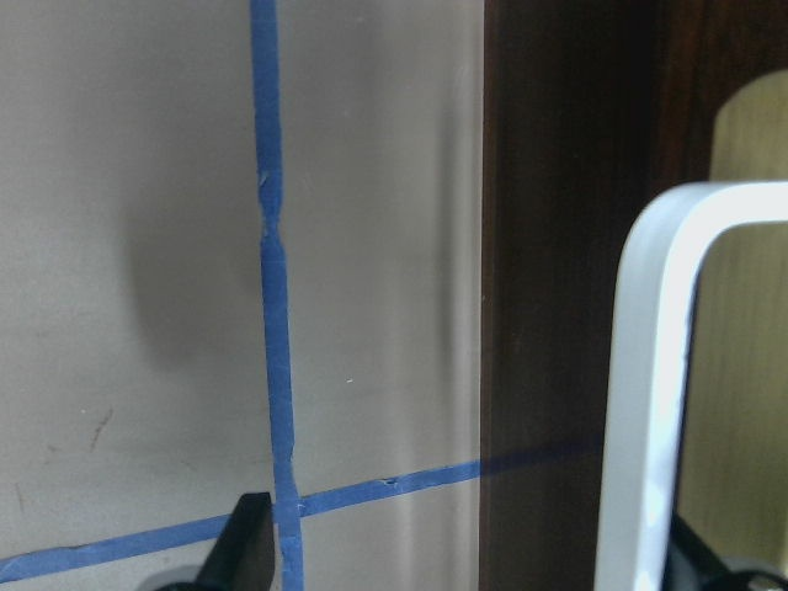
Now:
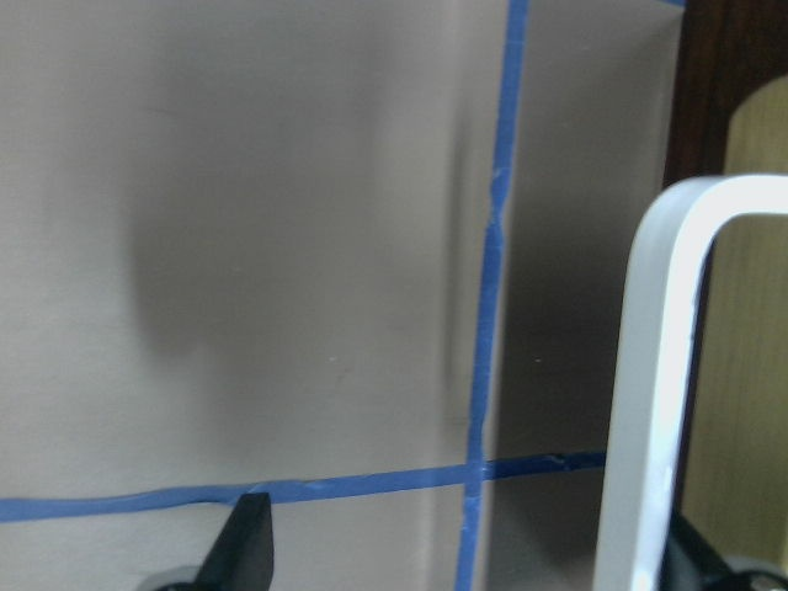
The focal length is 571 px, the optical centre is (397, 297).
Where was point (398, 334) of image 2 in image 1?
[164, 372]
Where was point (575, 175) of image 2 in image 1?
[368, 169]
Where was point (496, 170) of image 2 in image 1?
[263, 173]
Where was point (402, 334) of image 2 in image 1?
[169, 372]
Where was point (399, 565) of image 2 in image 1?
out of view
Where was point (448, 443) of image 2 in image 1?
[249, 485]
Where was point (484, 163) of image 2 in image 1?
[246, 166]
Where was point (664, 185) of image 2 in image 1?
[482, 170]
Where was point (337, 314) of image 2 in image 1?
[80, 359]
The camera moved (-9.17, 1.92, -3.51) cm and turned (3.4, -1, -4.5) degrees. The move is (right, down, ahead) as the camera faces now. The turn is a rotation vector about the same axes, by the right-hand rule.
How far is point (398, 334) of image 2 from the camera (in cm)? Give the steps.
Same point in image 1: (164, 372)
Lens distortion: small
Corrected for the turn = (164, 372) rotated by (-3.4, 1, 4.5) degrees = (167, 388)
Disparity in x = 167 - 398 = -231 px
Pixels from centre = 167 - 397 = -230 px
Depth = (focal length * move right - pixels from centre * move ahead) / disparity = (571 * (-9.17) - (-230) * (-3.51)) / (-231) = (-5236.07 - 807.3) / (-231) = -6043.37 / (-231) = 26.2 cm
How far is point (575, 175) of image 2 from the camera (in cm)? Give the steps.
Same point in image 1: (368, 169)
Lens distortion: small
Corrected for the turn = (368, 169) rotated by (-3.4, 1, 4.5) degrees = (387, 203)
Disparity in x = 387 - 575 = -188 px
Pixels from centre = 387 - 397 = -10 px
Depth = (focal length * move right - pixels from centre * move ahead) / disparity = (571 * (-9.17) - (-10) * (-3.51)) / (-188) = (-5236.07 - 35.1) / (-188) = -5271.17 / (-188) = 28.0 cm
